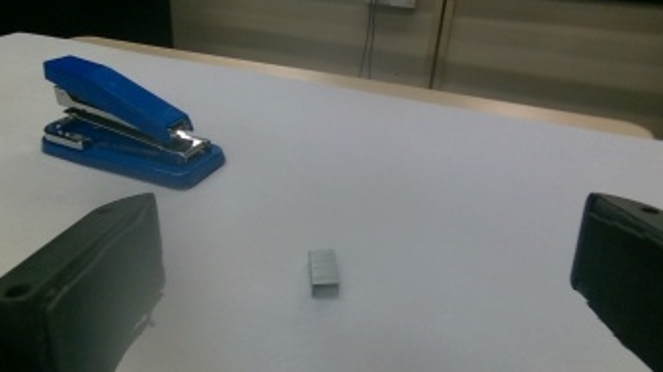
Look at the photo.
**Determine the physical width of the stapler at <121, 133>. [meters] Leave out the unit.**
0.059

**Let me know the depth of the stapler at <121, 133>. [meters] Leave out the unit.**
0.287

